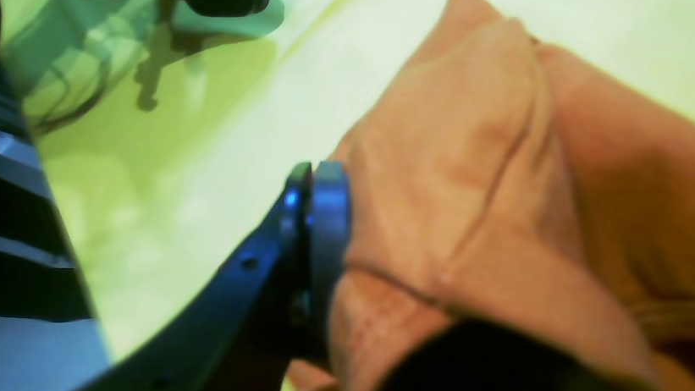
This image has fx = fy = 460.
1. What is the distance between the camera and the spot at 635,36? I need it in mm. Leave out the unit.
195
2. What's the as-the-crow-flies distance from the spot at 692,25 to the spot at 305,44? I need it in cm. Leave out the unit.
17.6
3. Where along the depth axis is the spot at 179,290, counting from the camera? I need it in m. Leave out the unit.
0.225
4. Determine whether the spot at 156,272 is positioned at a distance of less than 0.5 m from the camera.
Yes
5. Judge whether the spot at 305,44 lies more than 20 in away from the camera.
No
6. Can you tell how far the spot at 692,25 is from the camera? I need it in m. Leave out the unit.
0.189
